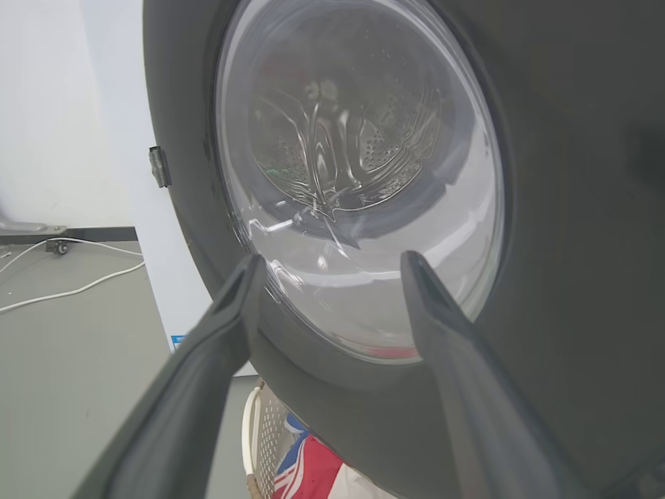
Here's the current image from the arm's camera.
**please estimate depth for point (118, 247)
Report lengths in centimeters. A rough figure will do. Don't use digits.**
One hundred nine centimetres.

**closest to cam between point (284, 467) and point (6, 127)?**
Point (284, 467).

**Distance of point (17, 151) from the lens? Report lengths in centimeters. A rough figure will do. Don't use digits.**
Ninety-four centimetres.

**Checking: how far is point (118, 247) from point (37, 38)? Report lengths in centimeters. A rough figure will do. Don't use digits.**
Fifty-eight centimetres.

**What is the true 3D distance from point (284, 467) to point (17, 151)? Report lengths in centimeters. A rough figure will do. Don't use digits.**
One hundred nine centimetres.

